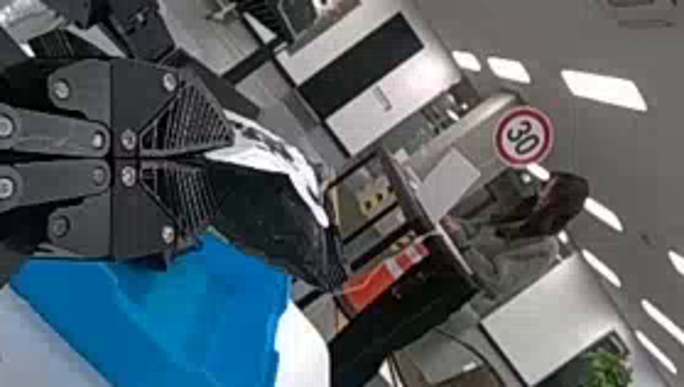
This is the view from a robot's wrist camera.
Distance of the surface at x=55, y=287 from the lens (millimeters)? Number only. 403
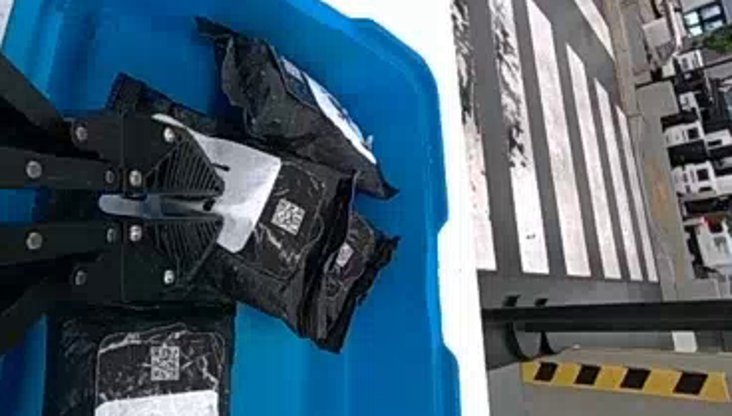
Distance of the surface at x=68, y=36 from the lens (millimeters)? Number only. 198
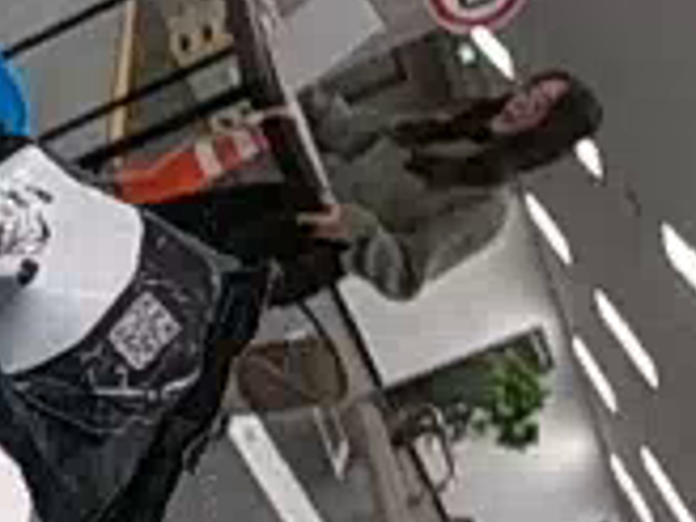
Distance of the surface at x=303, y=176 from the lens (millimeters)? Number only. 1985
